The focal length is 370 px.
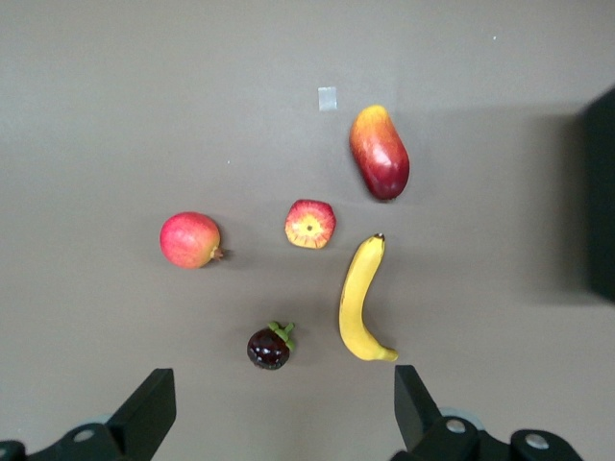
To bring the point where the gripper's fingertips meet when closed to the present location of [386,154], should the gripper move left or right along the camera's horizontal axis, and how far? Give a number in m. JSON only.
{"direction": "right", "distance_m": 0.104}

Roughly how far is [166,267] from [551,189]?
55.9 cm

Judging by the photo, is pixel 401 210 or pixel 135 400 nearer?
pixel 135 400

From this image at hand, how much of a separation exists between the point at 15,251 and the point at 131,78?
1.058ft

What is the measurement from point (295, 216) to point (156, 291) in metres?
0.261

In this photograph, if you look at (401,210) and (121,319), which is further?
(121,319)

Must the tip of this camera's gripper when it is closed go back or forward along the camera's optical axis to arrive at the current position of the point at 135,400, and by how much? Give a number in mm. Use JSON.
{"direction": "back", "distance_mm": 41}

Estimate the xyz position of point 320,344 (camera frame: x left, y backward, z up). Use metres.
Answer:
(-0.015, -0.565, -0.166)

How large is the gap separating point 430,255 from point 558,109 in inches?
10.03

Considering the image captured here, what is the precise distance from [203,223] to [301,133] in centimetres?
18.1

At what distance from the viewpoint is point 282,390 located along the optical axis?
0.581 meters

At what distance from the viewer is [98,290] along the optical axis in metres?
0.572

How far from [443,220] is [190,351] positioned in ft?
1.407

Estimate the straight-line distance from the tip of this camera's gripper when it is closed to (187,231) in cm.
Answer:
35.5

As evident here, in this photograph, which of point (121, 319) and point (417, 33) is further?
point (121, 319)

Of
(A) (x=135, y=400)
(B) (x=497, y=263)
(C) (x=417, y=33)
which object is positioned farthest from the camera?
(B) (x=497, y=263)

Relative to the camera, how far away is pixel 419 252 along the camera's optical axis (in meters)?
0.532

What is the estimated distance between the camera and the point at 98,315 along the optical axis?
579 millimetres

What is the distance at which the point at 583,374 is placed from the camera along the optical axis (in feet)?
1.791

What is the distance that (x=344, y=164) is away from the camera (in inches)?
20.38

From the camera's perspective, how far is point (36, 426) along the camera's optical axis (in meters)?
0.621

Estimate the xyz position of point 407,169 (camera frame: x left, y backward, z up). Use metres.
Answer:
(-0.124, -0.475, 0.083)

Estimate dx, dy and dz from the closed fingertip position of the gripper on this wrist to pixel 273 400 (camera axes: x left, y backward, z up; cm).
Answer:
(4.8, -42.1, -19.9)

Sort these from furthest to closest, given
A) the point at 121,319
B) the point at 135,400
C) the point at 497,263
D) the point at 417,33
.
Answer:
the point at 121,319 → the point at 497,263 → the point at 417,33 → the point at 135,400

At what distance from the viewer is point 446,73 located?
0.489 meters

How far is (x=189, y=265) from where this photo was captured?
494 mm

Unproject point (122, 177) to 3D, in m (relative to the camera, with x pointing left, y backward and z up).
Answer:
(0.274, -0.539, 0.084)
